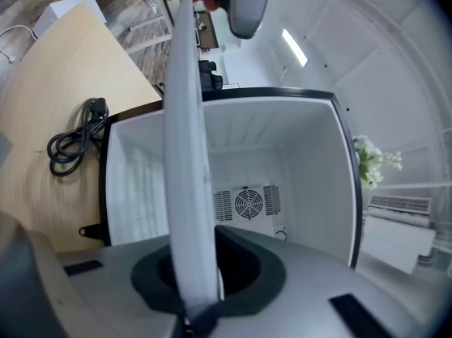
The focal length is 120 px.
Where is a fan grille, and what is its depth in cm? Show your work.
Location: (248, 201)
Opposite edges: (238, 213), (259, 193)
Apparent size = √((259 - 238)² + (213 - 193)²) = 29 px
Actual size ≈ 8.3 cm
Depth = focal length · actual size / apparent size = 120 · 8.3 / 29 = 34.3 cm
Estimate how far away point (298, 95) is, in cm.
16.6
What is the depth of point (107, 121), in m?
0.186
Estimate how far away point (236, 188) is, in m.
0.351
